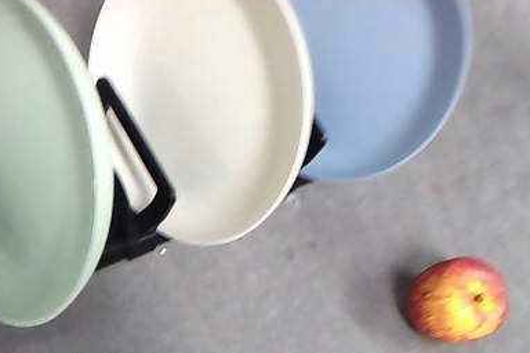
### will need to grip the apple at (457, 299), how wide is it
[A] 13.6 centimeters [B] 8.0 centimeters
B

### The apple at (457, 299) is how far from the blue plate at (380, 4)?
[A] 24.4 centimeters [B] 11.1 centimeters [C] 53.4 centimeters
A

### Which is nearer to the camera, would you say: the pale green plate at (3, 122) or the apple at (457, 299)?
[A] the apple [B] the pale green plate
B

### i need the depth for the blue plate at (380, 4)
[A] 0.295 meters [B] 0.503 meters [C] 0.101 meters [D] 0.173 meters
B

